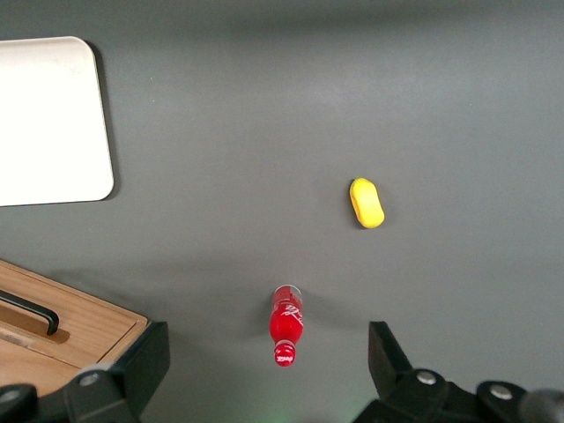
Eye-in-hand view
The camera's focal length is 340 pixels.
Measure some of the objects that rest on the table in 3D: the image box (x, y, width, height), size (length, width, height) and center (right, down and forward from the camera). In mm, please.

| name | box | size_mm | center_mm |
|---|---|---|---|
| red soda bottle | [270, 285, 33, 82] | [50, 47, 177] | [7, 166, 539] |
| yellow mango | [350, 178, 34, 50] | [81, 42, 49] | [138, -15, 569] |

